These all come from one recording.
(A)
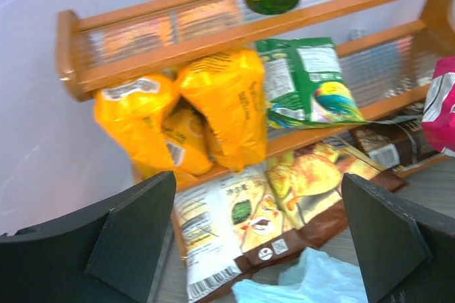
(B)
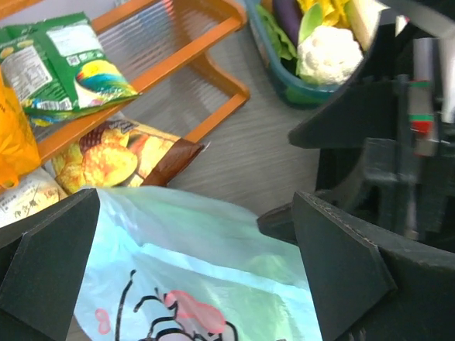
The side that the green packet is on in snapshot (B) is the left.
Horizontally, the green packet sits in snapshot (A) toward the right.
